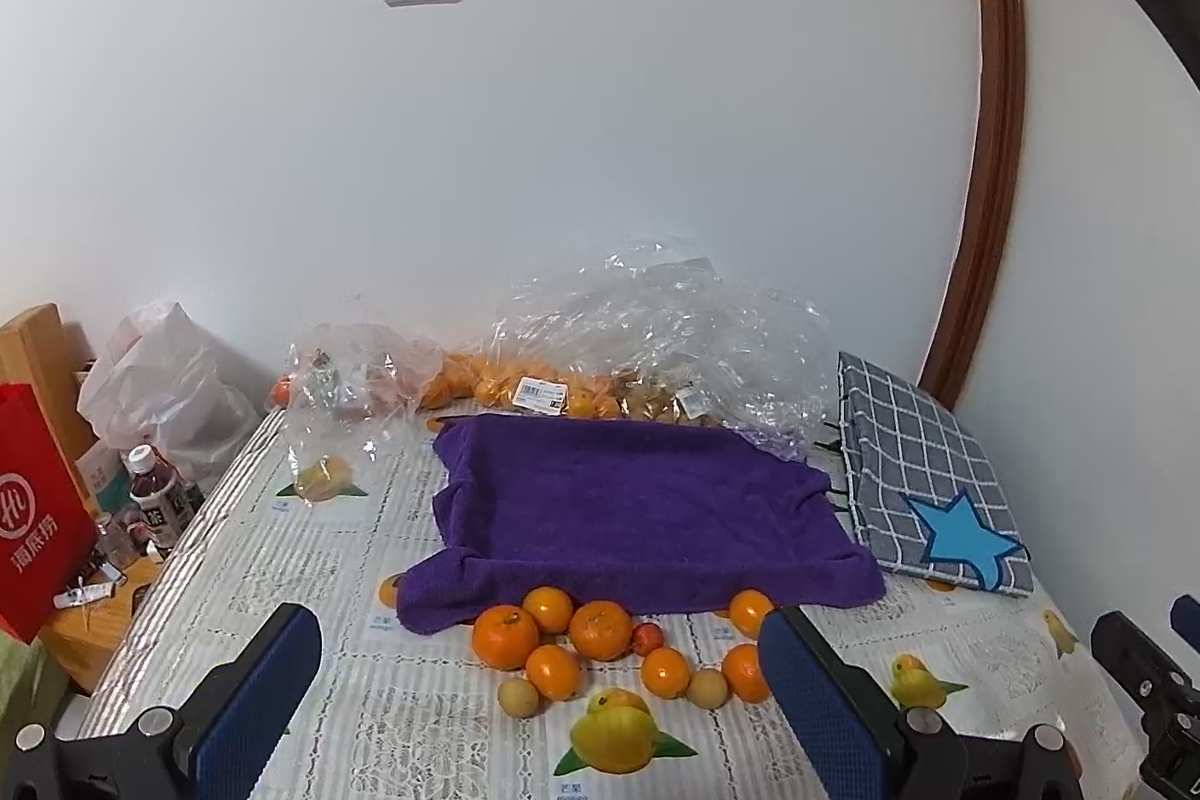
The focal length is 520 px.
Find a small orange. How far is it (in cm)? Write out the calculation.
Pixel: (504, 635)
Endpoints: (477, 618), (529, 654)
Span in the image = sqrt((529 - 477)^2 + (654 - 618)^2) = 63 px
Actual span ≈ 3.9 cm
Distance = focal length * actual span / span in the image = 520 * 3.9 / 63 = 32.2 cm
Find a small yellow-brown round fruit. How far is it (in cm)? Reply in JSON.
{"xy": [518, 696], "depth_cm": 28.7}
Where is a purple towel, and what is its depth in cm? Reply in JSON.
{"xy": [645, 515], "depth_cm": 45.7}
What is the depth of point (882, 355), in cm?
67.7
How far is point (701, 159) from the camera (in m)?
0.54
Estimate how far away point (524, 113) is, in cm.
51.1
